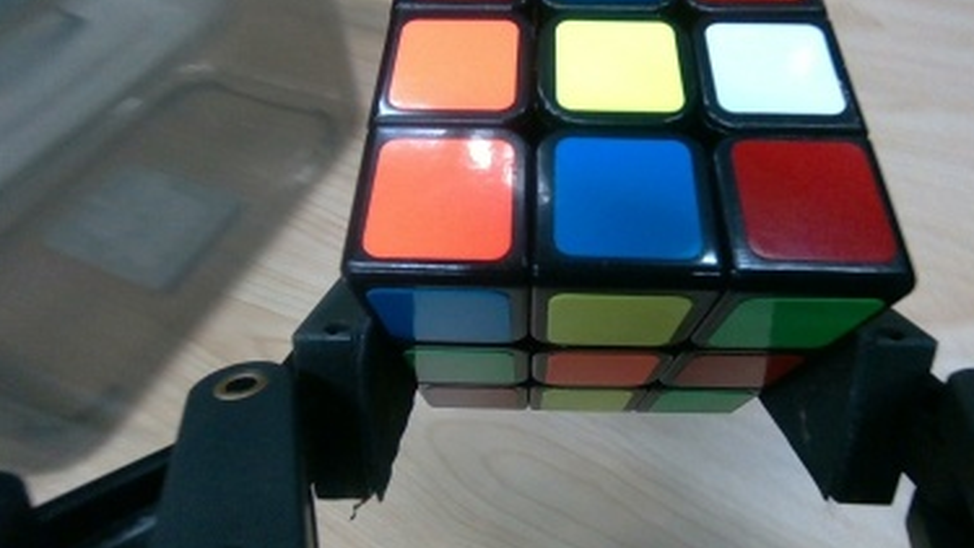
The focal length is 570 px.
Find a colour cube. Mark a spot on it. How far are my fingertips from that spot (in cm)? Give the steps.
Where the fingertips would meet: pixel (570, 295), depth ≈ 11.2 cm
Colour cube: pixel (624, 245), depth ≈ 6.1 cm
Forward = object depth - fingertip depth = 6.1 - 11.2 = -5.1 cm
Right of the fingertips ≈ 0.2 cm
Down from the fingertips ≈ -0.9 cm
Distance = √(forward² + right² + down²) = √((-5.1)² + 0.2² + (-0.9)²) = 5.2 cm
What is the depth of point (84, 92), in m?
0.286
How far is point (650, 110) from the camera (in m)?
0.068
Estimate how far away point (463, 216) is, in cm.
6.2
